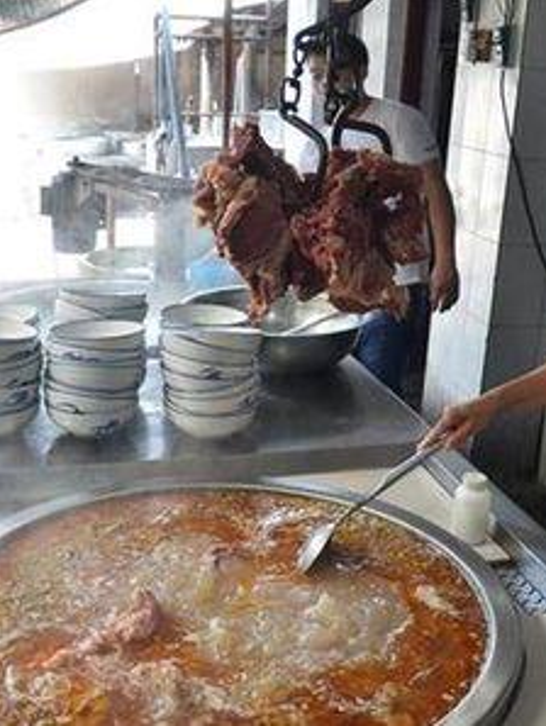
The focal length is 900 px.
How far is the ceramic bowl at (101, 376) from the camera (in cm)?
191.6
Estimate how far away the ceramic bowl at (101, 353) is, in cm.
189.9
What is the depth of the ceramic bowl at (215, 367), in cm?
193.8
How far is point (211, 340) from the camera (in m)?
1.926
